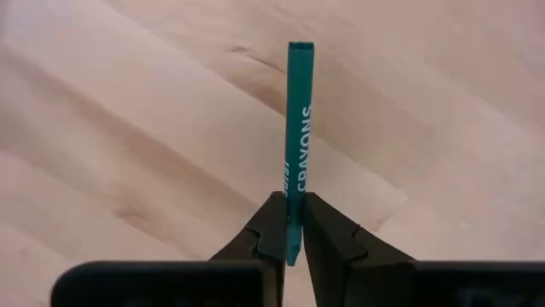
[request] From where this photo was taken, how far away is the surface at (280, 51)? [cm]
[reply] 10.2
[request] Tell me the distance from the viewpoint to the surface at (250, 235). [cm]
[reply] 6.9
[request] At what distance from the camera does the surface at (452, 98) appear? [cm]
[reply] 10.0
[request] Tell me if the surface at (369, 130) is farther away than the surface at (29, 193). True or false?
[reply] False.
[request] Estimate depth: the surface at (65, 37). [cm]
[reply] 11.0
[request] How far is it from the surface at (280, 51) over to the surface at (65, 37)? [cm]
[reply] 8.7
